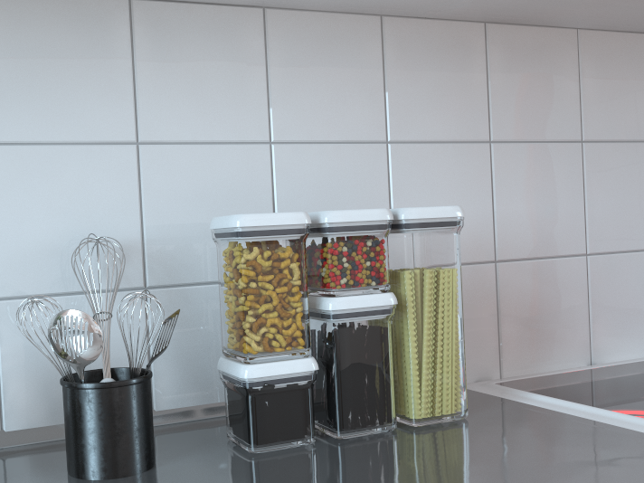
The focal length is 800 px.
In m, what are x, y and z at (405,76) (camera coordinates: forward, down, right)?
(1.20, -0.24, 0.12)

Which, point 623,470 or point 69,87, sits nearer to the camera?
point 623,470

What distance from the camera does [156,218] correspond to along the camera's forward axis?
40.4 inches

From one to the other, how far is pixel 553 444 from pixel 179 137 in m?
0.58

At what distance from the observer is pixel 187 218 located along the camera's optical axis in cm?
104

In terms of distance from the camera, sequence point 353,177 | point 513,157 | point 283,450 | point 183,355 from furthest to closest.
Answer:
point 513,157 → point 353,177 → point 183,355 → point 283,450

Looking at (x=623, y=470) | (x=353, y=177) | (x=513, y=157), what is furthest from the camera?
(x=513, y=157)

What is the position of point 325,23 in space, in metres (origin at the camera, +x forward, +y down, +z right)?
(1.14, -0.31, 0.00)

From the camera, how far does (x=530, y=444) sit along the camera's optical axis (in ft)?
2.84

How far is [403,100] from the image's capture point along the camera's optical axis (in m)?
1.20

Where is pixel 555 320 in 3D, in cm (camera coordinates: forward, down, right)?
(133, 13, 38)

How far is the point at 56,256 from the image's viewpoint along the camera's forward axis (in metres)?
0.97

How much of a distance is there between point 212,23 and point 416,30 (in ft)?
1.06

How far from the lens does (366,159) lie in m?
1.17

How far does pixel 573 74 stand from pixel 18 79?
2.88 feet

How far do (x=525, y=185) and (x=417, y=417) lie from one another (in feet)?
1.65

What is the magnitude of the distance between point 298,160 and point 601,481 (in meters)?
0.58

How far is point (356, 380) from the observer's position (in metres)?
0.92

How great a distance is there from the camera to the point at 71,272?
97cm

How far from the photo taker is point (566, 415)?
0.99 metres

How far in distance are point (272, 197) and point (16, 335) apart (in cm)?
38

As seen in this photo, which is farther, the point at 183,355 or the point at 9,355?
the point at 183,355

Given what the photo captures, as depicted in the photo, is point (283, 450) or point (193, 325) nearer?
point (283, 450)
